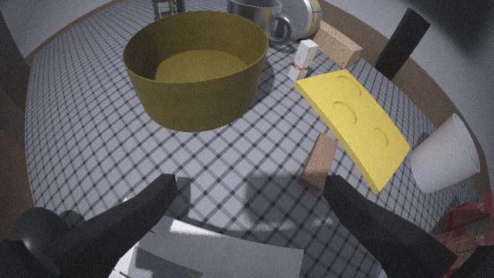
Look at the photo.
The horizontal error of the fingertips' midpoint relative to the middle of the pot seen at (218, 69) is 12.5 cm.
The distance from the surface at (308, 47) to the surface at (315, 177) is 12.3 cm.
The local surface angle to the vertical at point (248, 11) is 0 degrees.
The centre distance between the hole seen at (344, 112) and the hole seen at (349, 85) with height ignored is 5.6 cm.
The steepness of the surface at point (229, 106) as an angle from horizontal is 89 degrees.
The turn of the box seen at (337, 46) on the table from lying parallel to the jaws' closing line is 52 degrees.
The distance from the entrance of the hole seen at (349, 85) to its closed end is 0.4 cm.
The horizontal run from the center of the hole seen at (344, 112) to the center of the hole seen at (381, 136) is 5.4 cm.
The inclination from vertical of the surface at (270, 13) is 0 degrees.
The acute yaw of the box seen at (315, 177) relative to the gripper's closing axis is 59 degrees.
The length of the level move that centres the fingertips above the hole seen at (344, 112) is 13.6 cm.
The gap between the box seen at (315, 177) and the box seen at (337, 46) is 15.0 cm.
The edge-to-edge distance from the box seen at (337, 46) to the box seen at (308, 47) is 9.0 cm.
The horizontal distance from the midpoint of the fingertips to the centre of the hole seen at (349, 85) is 18.9 cm.
